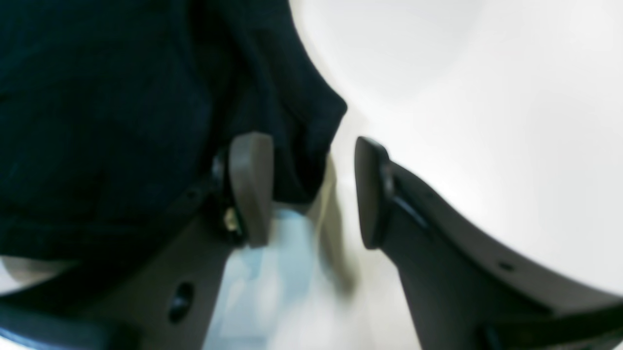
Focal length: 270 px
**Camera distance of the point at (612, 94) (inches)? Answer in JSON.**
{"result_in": 5.5}

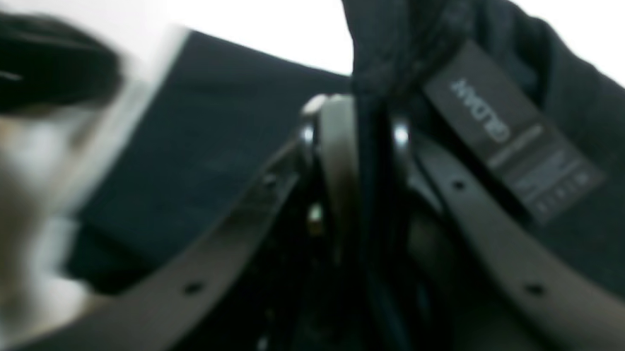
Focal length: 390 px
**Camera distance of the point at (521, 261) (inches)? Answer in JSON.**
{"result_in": 2.2}

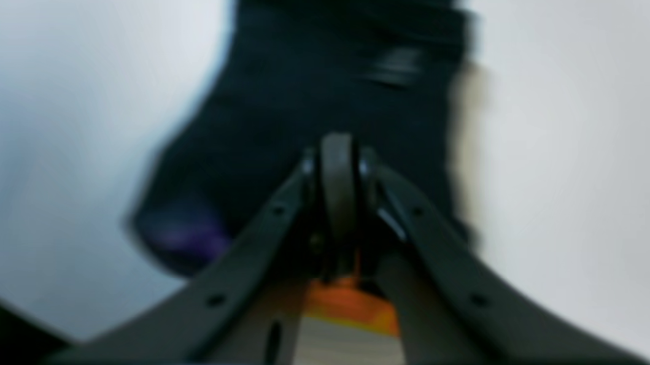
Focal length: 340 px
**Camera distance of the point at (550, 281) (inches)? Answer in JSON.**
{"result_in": 7.0}

